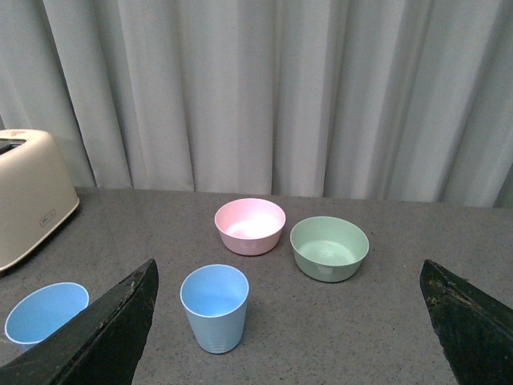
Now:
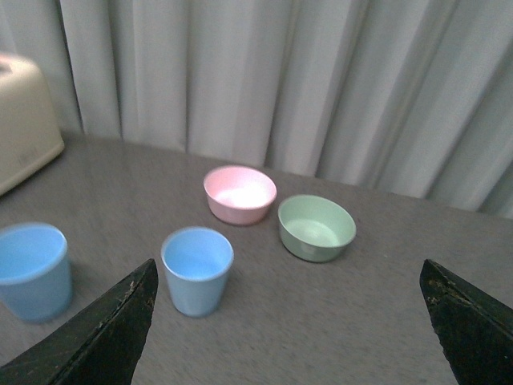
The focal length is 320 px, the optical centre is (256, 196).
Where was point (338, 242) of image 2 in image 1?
[354, 259]
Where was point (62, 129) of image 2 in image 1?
[76, 187]
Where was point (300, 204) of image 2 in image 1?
[311, 226]
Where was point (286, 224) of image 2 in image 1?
[299, 249]
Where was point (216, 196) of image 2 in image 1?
[227, 231]
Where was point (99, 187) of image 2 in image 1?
[116, 237]
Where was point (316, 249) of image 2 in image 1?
[333, 269]
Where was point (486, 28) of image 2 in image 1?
[462, 31]
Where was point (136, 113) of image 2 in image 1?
[143, 162]
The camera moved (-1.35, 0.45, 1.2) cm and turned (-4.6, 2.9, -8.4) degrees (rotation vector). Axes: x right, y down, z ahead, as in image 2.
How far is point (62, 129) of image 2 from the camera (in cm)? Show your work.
In image 1: (76, 187)
Lens distortion: small
Without the rotation = (76, 187) rotated by (4.6, -2.9, 8.4) degrees = (58, 132)
Parallax in x = 58 - 62 = -4 px, too small to triangulate
Depth ≈ 68.4 cm
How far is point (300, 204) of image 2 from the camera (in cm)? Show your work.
In image 1: (311, 226)
Lens distortion: small
Without the rotation = (311, 226) rotated by (4.6, -2.9, 8.4) degrees = (291, 207)
Parallax in x = 291 - 300 = -9 px, too small to triangulate
Depth ≈ 53.6 cm
